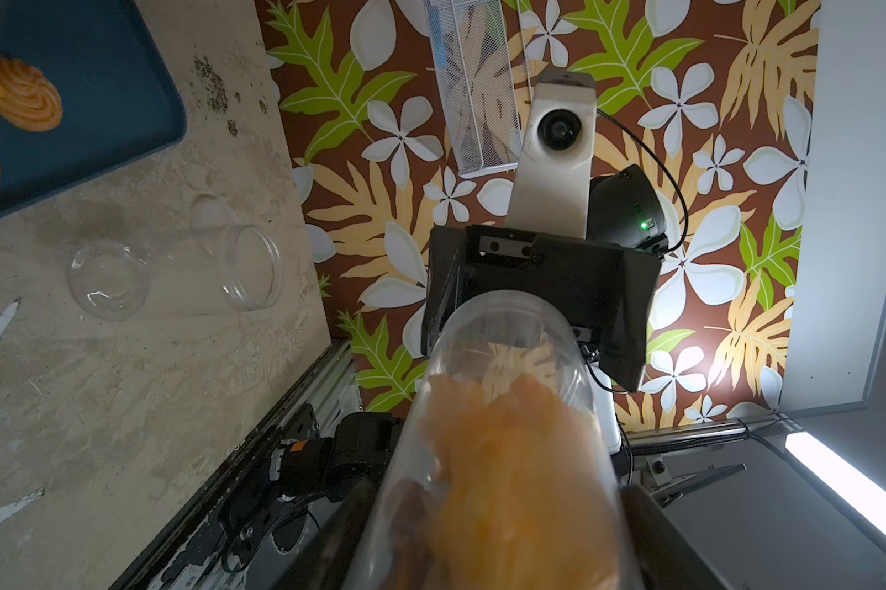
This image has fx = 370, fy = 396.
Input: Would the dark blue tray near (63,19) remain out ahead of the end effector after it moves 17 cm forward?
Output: Yes
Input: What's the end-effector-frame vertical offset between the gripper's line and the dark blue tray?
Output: Up by 13.6 cm
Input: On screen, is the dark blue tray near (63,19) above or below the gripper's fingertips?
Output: Above
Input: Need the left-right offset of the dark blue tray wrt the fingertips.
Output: Left by 32.0 cm
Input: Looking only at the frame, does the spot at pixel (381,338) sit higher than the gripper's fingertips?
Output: Yes
